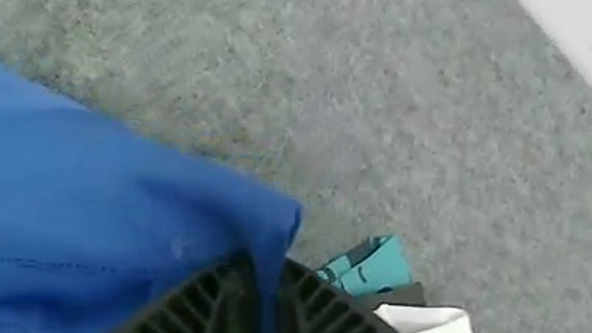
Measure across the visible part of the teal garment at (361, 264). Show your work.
Physical size ≈ 2.6 cm
Endpoints: (356, 249), (370, 292)
Apparent size = sqrt((370 - 356)^2 + (292 - 249)^2) = 45 px
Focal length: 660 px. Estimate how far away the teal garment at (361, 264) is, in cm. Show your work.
Depth = focal length * physical size / apparent size = 660 * 2.6 / 45 = 38.1 cm
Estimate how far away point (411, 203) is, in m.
0.424
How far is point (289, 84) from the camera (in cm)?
37.9
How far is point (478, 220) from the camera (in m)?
0.458
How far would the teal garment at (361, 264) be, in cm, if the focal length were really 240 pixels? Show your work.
Depth = focal length * physical size / apparent size = 240 * 2.6 / 45 = 13.9 cm
